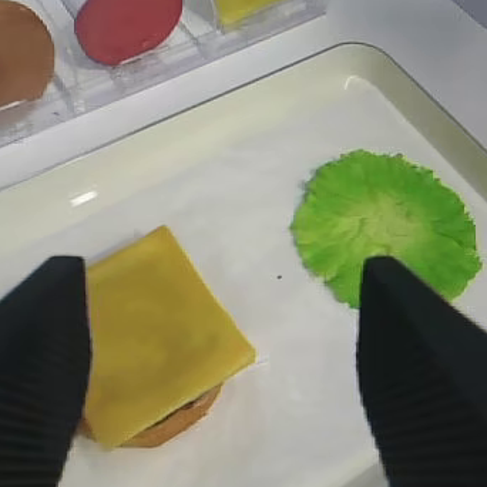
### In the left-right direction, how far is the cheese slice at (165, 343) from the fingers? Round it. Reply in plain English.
The sideways correction needed to align the end effector with the cheese slice at (165, 343) is 3 centimeters left.

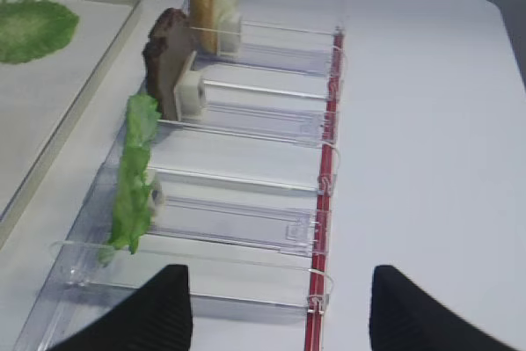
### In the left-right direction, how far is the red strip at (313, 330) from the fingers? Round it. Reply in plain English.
The sideways correction needed to align the end effector with the red strip at (313, 330) is 2 centimeters right.

